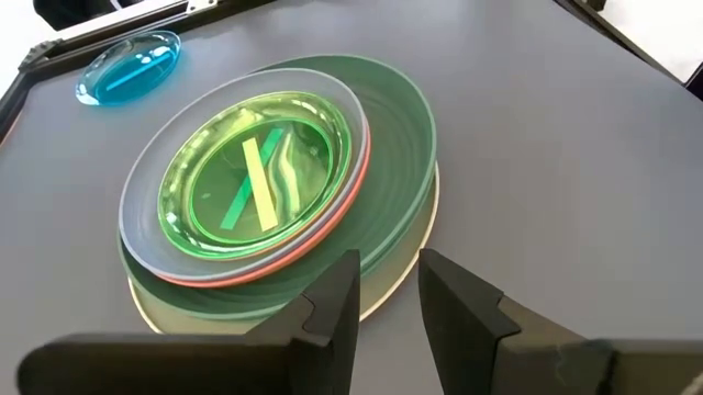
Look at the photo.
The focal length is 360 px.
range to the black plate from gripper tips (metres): not in the image
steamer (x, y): not found
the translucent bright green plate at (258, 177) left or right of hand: left
